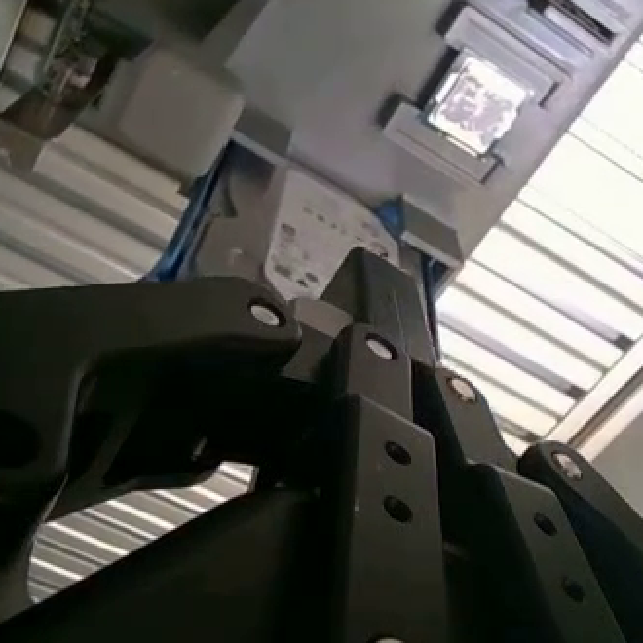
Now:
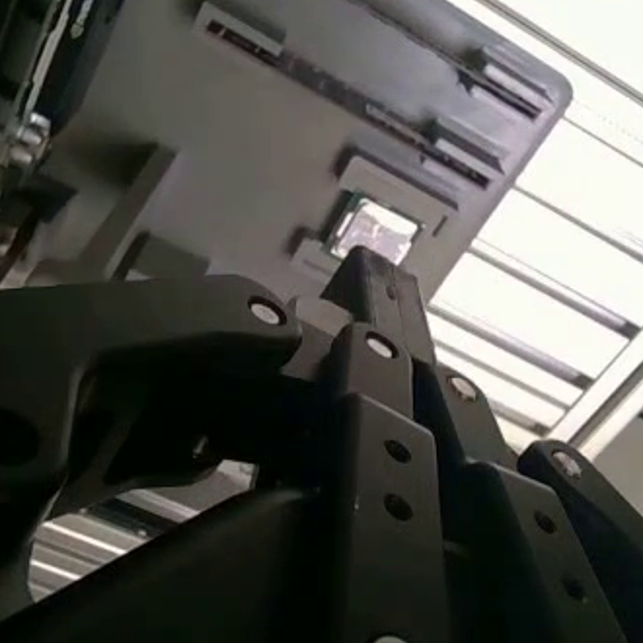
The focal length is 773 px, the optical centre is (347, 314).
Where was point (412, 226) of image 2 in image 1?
[519, 92]
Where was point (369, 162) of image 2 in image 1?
[480, 15]
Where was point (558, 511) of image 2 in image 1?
on the gripper
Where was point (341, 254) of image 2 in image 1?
[440, 122]
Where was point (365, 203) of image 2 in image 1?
[471, 63]
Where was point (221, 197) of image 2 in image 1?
[311, 55]
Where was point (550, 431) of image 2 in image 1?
[635, 345]
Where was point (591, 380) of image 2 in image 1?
out of view
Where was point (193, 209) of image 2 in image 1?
[280, 68]
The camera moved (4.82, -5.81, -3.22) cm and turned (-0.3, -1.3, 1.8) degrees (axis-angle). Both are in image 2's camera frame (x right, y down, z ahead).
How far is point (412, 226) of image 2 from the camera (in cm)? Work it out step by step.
In image 1: (519, 92)
Lens distortion: small
Without the rotation = (519, 92) rotated by (0.3, 1.3, -1.8) degrees = (531, 81)
Parallax in y = 81 - 226 = -145 px
Pixels from centre = 81 - 314 = -233 px
Depth = (focal length * move down - pixels from centre * move ahead) / parallax = (773 * (-5.81) - (-233) * (-3.22)) / (-145) = (-4491.13 - 750.26) / (-145) = -5241.39 / (-145) = 36.1 cm
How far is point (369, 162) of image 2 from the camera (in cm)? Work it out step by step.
In image 1: (480, 15)
Lens distortion: small
Without the rotation = (480, 15) rotated by (0.3, 1.3, -1.8) degrees = (489, 5)
Parallax in y = 5 - 162 = -157 px
Pixels from centre = 5 - 314 = -309 px
Depth = (focal length * move down - pixels from centre * move ahead) / parallax = (773 * (-5.81) - (-309) * (-3.22)) / (-157) = (-4491.13 - 994.98) / (-157) = -5486.11 / (-157) = 34.9 cm
